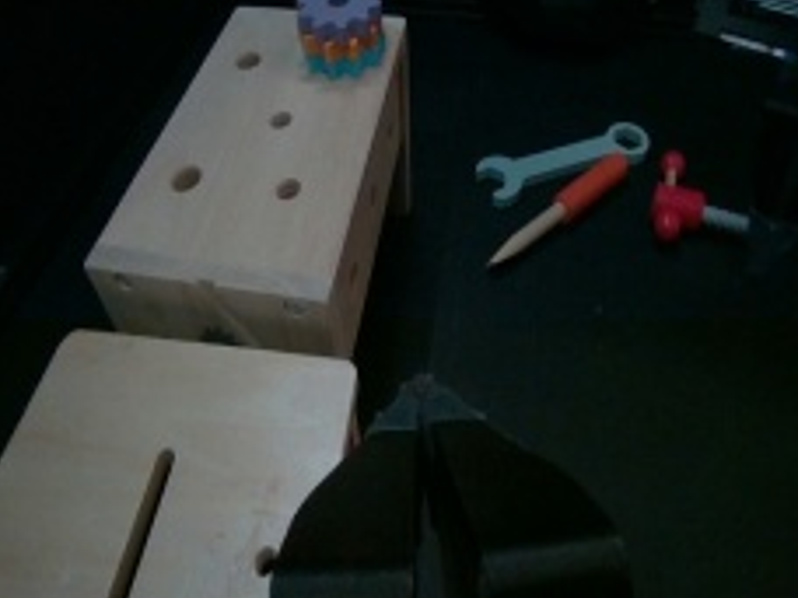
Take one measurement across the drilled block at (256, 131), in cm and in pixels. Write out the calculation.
True size ≈ 15.1 cm
Opposite edges: (232, 334), (271, 7)
Apparent size = √((271 − 232)² + (334 − 7)²) = 329 px
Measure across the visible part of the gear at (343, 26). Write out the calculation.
True size ≈ 3.8 cm
Opposite edges: (299, 31), (379, 23)
Apparent size = √((379 − 299)² + (31 − 23)²) = 80 px
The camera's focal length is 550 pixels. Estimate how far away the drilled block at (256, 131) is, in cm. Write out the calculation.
Distance = focal length × true size ÷ apparent size = 550 × 15.1 ÷ 329 = 25.2 cm
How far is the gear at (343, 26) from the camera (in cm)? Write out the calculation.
Distance = focal length × true size ÷ apparent size = 550 × 3.8 ÷ 80 = 26.1 cm
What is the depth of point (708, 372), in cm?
28.5
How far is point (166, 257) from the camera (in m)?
0.215
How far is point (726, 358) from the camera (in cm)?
28.9
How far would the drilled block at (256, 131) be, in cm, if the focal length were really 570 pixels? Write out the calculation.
Distance = focal length × true size ÷ apparent size = 570 × 15.1 ÷ 329 = 26.2 cm
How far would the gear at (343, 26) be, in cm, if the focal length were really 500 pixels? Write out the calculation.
Distance = focal length × true size ÷ apparent size = 500 × 3.8 ÷ 80 = 23.8 cm
